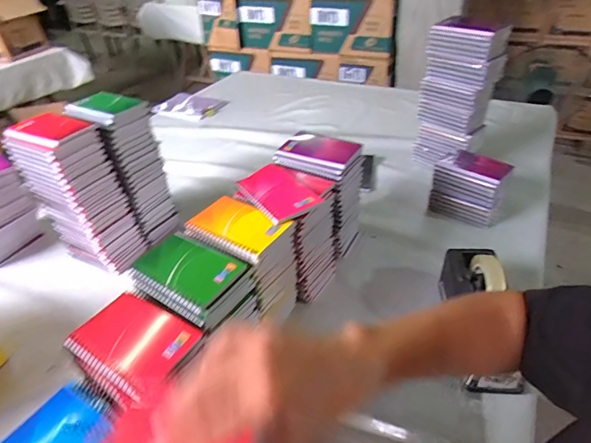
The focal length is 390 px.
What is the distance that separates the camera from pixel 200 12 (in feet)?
6.46

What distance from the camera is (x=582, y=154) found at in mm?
2356

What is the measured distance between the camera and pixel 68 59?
2.11 meters

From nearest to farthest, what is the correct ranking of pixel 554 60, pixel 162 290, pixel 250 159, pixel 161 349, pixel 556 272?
pixel 161 349 < pixel 162 290 < pixel 250 159 < pixel 556 272 < pixel 554 60

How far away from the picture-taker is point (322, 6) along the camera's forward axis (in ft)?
5.76

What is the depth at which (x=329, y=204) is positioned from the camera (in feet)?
1.92

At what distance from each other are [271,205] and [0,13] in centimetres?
204.1

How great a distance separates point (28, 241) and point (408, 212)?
32.04 inches

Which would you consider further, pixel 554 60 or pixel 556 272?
pixel 554 60

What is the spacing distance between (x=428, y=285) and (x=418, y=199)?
228mm

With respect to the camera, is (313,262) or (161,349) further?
(313,262)

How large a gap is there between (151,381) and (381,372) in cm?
22.4

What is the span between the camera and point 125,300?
0.46m

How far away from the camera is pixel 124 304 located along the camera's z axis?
45.2cm

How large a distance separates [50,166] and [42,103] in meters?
1.85

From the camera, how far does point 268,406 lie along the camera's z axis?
0.733 feet

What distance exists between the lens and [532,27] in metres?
2.19

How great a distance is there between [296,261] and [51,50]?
7.013ft

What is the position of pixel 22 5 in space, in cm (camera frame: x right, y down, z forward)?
(-132.1, -104.4, 187.1)

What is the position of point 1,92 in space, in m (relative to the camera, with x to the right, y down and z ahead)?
(-1.443, -0.634, 1.900)

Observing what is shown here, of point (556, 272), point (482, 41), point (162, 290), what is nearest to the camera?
point (162, 290)

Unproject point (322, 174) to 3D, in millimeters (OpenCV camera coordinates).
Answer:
(43, -78, 633)

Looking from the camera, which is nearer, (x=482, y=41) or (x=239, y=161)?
(x=482, y=41)
